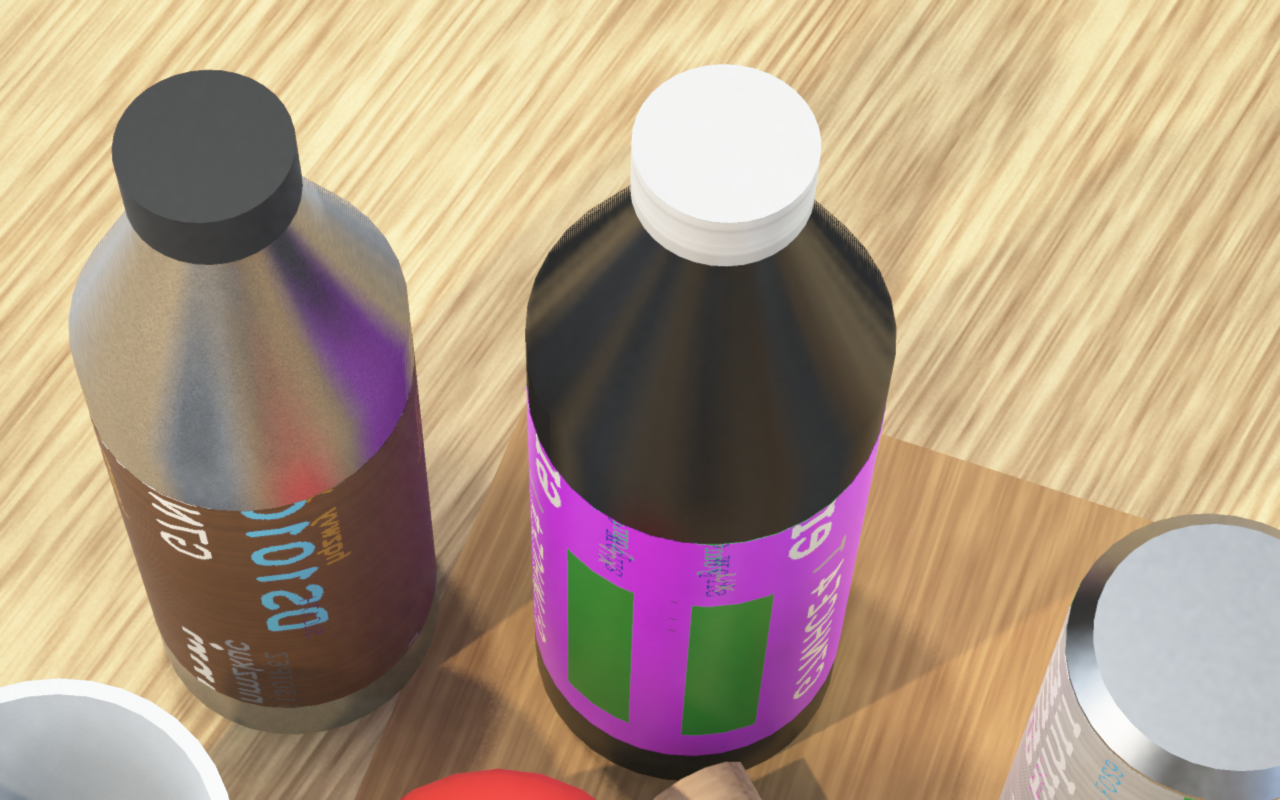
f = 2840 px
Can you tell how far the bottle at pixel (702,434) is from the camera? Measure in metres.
0.478 m
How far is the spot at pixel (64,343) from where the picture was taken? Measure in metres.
0.652 m
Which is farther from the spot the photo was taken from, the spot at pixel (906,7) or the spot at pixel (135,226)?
the spot at pixel (906,7)
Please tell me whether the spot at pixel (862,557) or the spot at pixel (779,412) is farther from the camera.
the spot at pixel (862,557)
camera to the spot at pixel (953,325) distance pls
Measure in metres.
0.659 m
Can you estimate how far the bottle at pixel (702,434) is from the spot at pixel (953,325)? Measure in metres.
0.193 m
